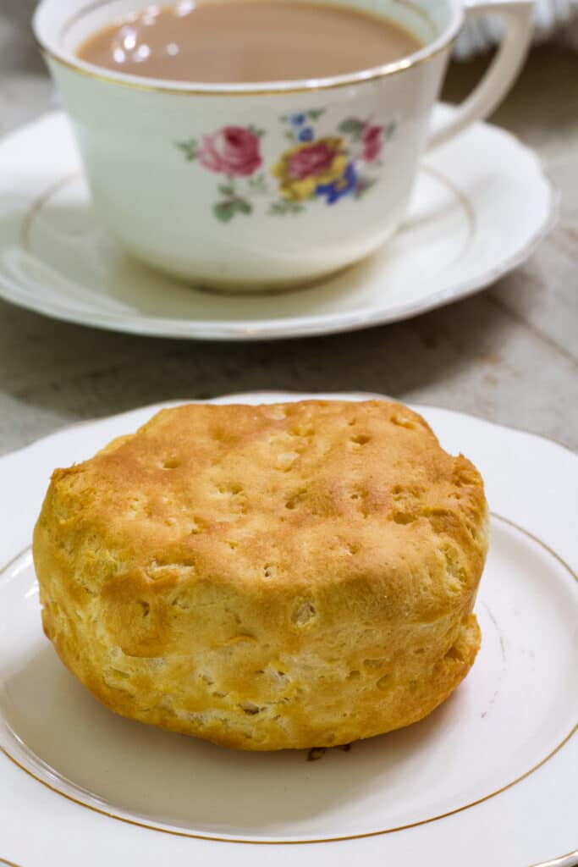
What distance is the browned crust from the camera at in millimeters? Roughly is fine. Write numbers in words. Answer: two hundred seventy-six millimetres
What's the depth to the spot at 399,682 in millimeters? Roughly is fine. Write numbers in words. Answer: two hundred eighty-one millimetres
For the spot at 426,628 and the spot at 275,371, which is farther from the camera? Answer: the spot at 275,371
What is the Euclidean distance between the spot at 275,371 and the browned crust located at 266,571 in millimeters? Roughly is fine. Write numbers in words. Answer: one hundred twenty millimetres
